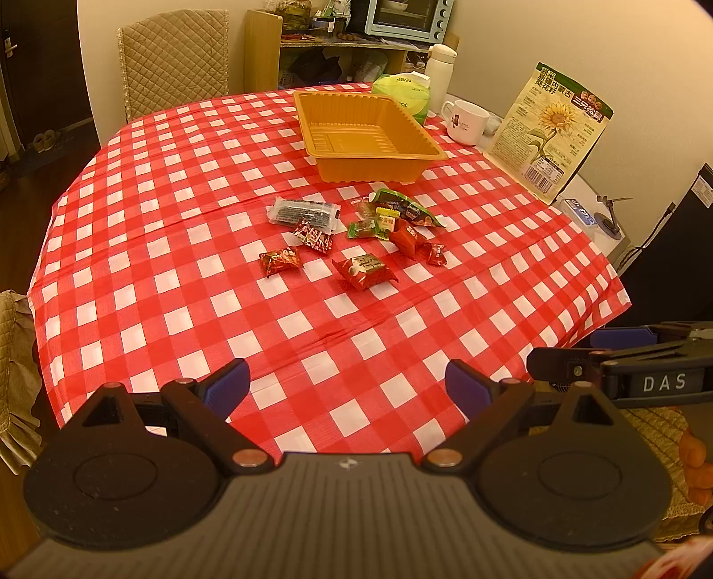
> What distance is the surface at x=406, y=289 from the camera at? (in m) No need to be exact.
0.39
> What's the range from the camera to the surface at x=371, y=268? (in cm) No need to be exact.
36
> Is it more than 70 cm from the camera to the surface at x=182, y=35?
Yes.
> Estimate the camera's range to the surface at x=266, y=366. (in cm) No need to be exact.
30
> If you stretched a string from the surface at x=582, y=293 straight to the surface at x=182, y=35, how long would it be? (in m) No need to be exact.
1.43
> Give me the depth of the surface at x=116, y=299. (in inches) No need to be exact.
12
